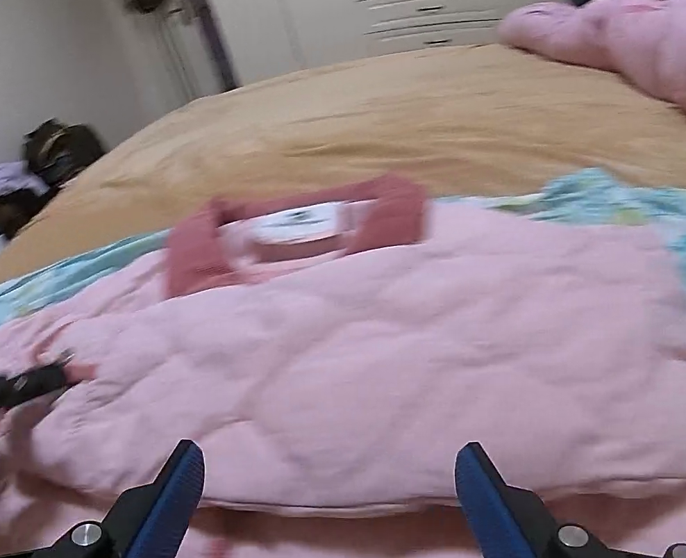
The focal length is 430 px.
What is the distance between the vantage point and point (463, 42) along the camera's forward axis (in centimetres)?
209.4

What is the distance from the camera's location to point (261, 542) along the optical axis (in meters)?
0.160

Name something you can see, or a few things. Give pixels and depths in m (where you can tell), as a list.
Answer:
- tan bedsheet (403, 105): 0.757 m
- jacket (368, 370)

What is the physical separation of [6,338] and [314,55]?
2.319 meters

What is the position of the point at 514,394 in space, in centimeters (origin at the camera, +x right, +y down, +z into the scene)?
(6.5, 4.2, 14.8)

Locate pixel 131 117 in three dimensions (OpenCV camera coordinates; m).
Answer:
(-1.536, -1.255, 2.740)

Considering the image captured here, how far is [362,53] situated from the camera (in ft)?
7.242

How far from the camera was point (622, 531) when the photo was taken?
0.124m

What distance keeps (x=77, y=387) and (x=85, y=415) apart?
0.025 metres

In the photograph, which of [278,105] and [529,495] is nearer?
[529,495]

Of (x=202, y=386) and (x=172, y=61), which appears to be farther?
(x=172, y=61)

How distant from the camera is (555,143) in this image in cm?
50.2

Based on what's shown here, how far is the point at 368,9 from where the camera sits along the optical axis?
6.687ft

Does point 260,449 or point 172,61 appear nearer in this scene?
point 260,449

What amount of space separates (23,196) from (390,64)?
148.5cm

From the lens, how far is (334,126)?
71.8 cm

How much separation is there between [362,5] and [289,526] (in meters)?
2.486

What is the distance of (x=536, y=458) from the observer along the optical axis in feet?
0.428
